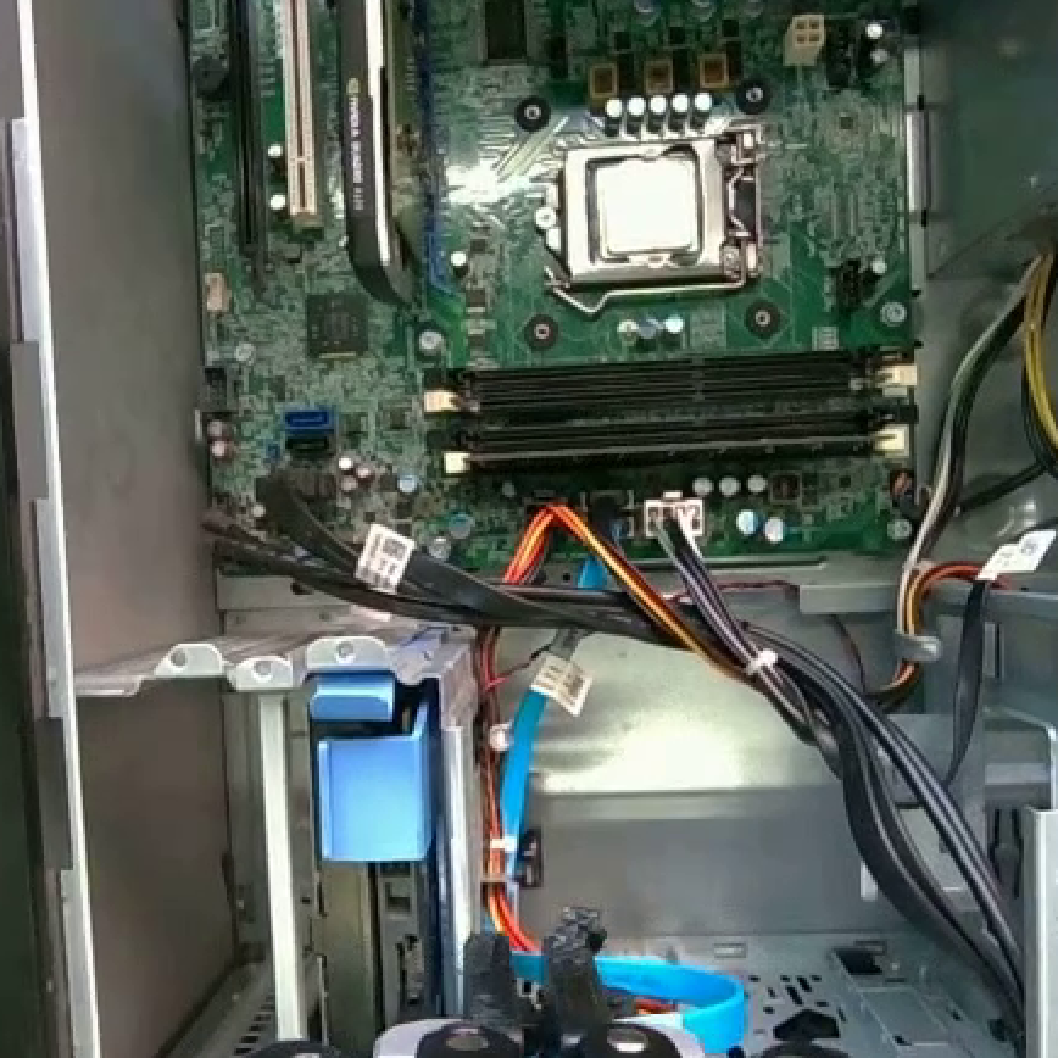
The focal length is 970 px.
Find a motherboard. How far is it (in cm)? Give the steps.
Location: (537, 249)
Edge pixels: (203, 285), (910, 285)
Span in the image = 910 - 203 = 707 px
Physical span ≈ 24.4 cm
Distance from the camera = focal length * physical span / span in the image = 970 * 24.4 / 707 = 33.5 cm
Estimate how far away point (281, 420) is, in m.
0.34
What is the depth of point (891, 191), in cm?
32.4
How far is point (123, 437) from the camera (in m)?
0.28
